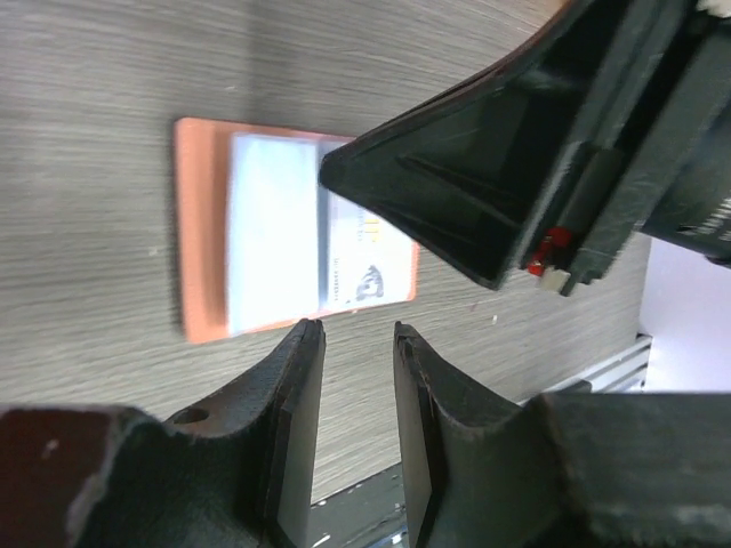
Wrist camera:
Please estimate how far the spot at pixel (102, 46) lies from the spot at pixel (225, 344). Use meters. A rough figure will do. 0.14
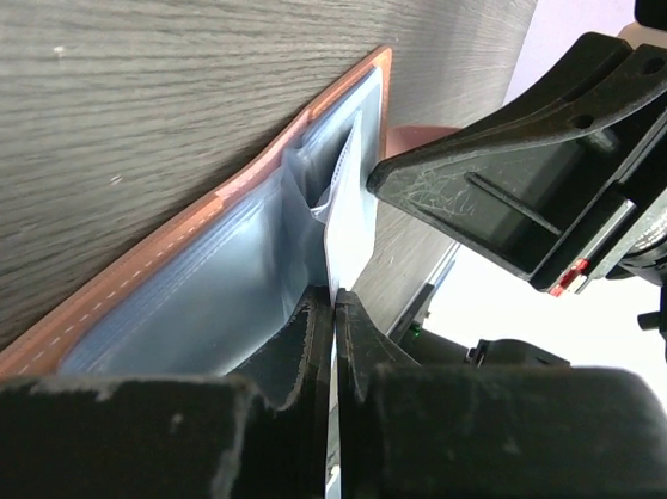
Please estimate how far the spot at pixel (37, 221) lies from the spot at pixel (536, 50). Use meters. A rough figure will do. 0.62
